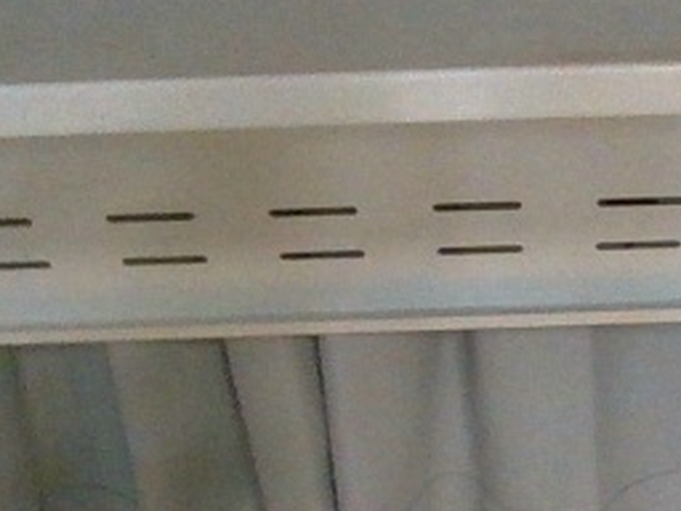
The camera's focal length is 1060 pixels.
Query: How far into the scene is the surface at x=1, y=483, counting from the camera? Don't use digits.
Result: thirty inches
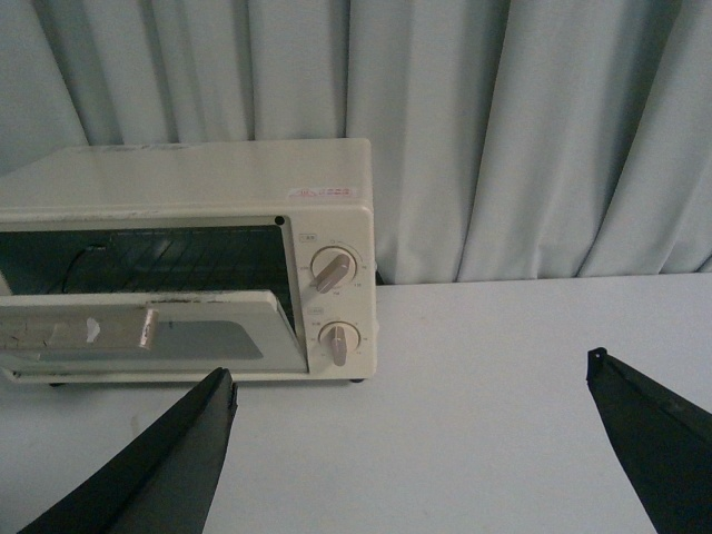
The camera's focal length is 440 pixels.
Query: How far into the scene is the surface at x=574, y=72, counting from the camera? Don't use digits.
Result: seventeen inches
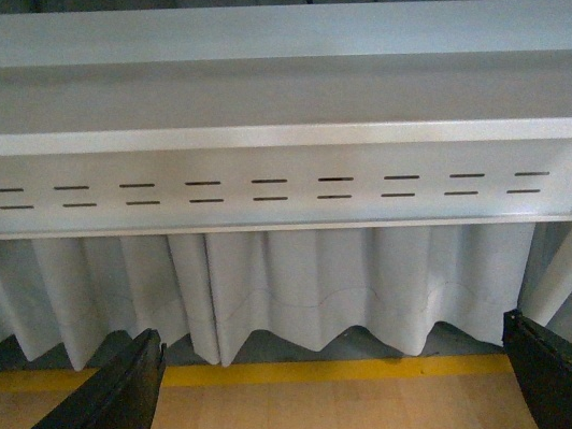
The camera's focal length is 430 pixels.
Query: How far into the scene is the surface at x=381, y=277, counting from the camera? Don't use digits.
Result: twenty-nine inches
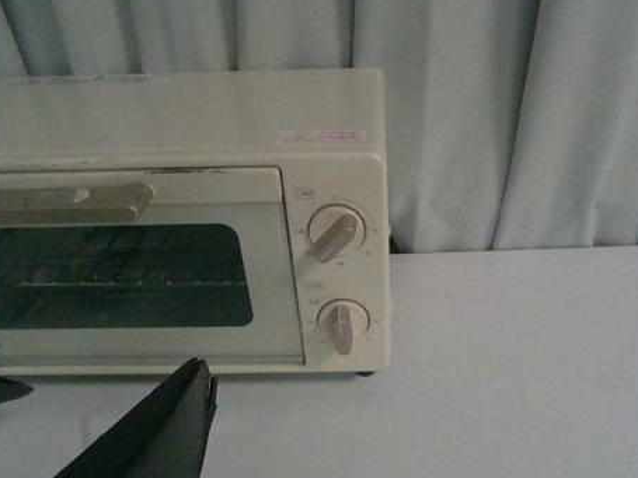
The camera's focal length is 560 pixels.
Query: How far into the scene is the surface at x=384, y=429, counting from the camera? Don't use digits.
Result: sixteen inches
